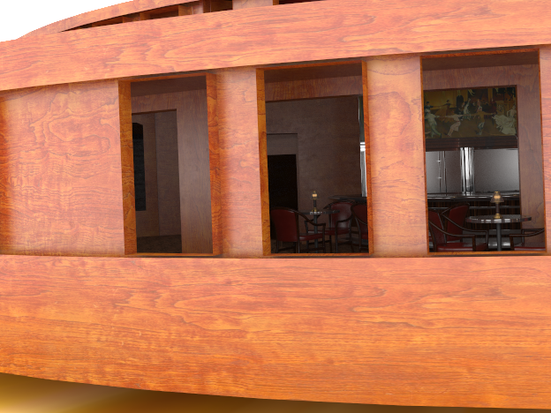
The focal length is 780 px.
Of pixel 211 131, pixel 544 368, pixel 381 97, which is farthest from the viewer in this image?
pixel 211 131

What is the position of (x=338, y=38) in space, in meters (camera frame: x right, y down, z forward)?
(0.46, -1.23, 5.66)

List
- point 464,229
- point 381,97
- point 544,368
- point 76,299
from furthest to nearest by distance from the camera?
point 464,229 → point 76,299 → point 381,97 → point 544,368

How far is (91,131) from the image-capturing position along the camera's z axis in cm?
690

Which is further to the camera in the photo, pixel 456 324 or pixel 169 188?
pixel 169 188

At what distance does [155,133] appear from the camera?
1631 centimetres

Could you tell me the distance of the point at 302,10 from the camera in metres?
5.74

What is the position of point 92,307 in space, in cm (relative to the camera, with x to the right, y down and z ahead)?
(-152, 84, 671)

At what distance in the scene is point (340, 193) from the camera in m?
17.3

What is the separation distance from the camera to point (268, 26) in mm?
5842

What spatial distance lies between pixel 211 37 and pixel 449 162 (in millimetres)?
12228

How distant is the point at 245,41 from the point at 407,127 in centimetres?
139

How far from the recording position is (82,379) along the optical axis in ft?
22.4

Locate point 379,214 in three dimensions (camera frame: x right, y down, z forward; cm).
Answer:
(78, 6, 585)

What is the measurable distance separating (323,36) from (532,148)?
3194 millimetres

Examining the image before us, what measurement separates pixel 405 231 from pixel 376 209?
27cm

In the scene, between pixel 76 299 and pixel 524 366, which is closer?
pixel 524 366

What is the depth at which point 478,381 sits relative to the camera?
5.49 m

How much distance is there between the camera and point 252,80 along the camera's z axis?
616cm

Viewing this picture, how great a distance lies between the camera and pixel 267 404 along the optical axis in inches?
290

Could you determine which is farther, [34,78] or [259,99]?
[34,78]

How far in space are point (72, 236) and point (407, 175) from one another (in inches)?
122

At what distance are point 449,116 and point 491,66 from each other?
31.1ft
